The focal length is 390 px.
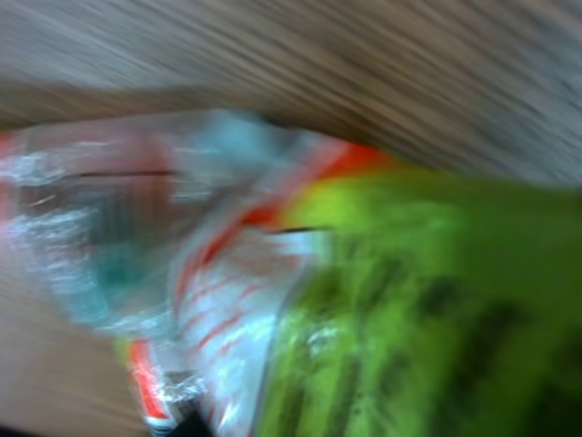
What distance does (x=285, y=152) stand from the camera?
71 mm

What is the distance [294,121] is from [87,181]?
0.142 ft

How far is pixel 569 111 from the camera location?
0.060 meters

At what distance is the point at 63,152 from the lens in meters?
0.080

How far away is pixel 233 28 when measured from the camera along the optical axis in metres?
0.062

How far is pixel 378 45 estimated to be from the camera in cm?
5.9

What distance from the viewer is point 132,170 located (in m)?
0.077

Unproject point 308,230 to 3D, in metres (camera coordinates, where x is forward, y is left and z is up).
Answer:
(0.069, -0.003, -0.002)

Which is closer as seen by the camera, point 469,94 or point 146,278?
point 469,94

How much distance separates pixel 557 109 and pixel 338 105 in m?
0.035

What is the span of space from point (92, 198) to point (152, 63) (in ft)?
0.101

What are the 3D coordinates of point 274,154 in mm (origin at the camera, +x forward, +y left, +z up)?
(71, 3, 11)

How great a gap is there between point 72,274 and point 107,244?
1.3cm

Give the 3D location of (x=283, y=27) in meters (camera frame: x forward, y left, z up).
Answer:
(0.060, 0.001, 0.029)

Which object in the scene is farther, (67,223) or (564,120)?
(67,223)

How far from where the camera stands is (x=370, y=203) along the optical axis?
0.216 ft

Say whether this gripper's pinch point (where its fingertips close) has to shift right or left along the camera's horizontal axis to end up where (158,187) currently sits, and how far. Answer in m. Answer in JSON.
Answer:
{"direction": "left", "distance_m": 0.031}

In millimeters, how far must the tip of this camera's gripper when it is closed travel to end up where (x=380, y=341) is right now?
41

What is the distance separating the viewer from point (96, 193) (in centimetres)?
8.1

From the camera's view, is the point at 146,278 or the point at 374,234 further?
the point at 146,278

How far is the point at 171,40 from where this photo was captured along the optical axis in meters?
0.065

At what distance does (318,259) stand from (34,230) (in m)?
0.063

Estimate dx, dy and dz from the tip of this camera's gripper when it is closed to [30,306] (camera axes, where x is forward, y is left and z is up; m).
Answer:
(0.042, 0.093, 0.005)

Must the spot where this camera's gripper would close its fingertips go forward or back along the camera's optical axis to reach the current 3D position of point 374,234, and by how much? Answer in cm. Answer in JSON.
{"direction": "back", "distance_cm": 3.1}
